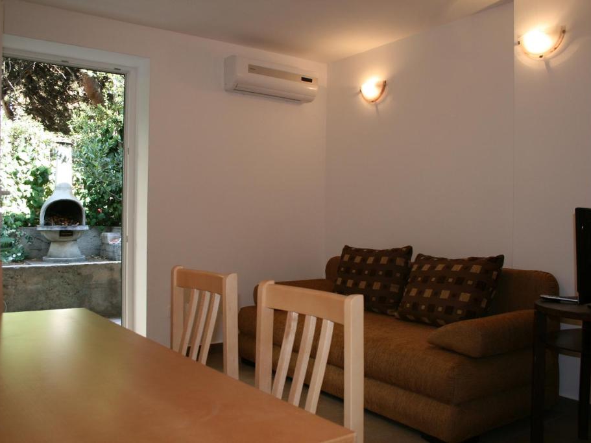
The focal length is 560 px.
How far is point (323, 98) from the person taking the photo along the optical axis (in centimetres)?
516

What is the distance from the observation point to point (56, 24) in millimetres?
3890

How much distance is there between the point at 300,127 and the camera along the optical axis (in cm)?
501

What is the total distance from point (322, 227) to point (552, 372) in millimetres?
2512

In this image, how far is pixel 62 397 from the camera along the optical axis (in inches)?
42.9

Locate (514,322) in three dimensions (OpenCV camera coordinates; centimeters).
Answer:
(111, 51, 283)

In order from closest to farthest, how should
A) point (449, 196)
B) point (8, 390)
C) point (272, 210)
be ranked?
point (8, 390)
point (449, 196)
point (272, 210)

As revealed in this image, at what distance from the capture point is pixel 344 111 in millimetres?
4962

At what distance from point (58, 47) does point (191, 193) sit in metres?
1.40

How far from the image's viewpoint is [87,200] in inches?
168

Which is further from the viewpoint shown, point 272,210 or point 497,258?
point 272,210

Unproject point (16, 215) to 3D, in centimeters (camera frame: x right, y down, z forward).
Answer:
(-196, -5, 397)

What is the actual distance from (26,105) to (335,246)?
270 centimetres

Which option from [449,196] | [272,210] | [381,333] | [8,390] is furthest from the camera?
[272,210]

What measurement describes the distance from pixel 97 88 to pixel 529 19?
10.2 feet

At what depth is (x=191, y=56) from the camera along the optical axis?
4.43 meters

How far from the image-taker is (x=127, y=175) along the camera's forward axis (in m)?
4.42

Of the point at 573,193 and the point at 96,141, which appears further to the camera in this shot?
the point at 96,141

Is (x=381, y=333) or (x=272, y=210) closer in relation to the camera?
(x=381, y=333)

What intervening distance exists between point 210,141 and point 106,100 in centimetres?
84

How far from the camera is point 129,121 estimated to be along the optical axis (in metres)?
4.42

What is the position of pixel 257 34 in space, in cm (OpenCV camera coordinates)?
(-29, -145, 433)

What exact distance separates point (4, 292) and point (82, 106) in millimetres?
1461
